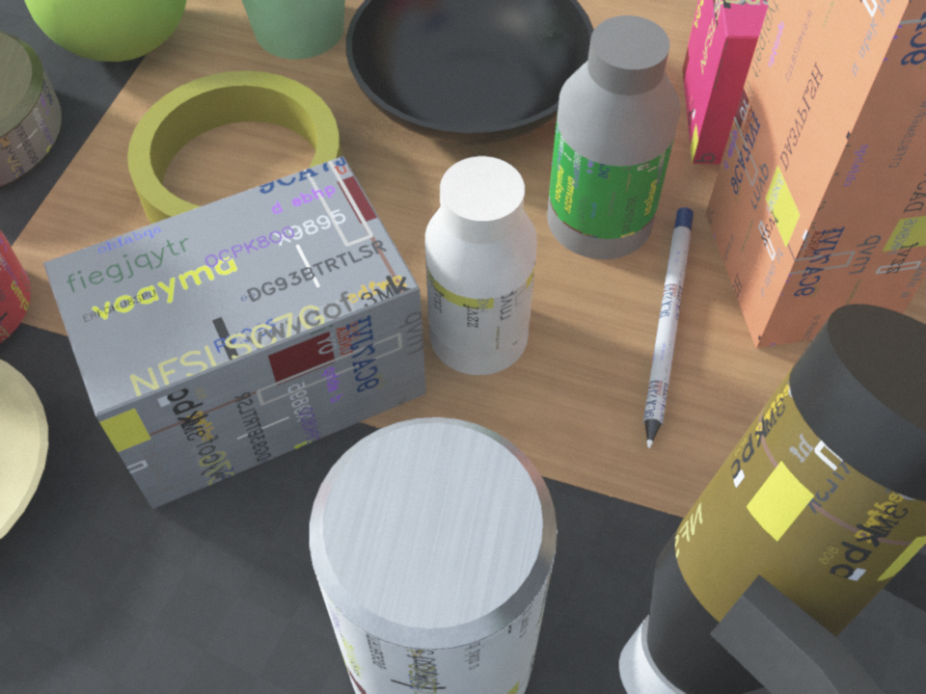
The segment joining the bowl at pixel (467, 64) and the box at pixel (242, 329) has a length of 23.6 cm.
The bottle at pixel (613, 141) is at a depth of 41.4 cm.
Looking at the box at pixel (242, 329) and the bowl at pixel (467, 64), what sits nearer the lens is the box.
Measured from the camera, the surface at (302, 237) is 38.6 cm away.
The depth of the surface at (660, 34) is 40.4 cm.
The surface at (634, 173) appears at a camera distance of 42.9 cm.
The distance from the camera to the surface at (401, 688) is 30.1 cm.
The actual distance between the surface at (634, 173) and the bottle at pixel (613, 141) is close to 2.1 cm.
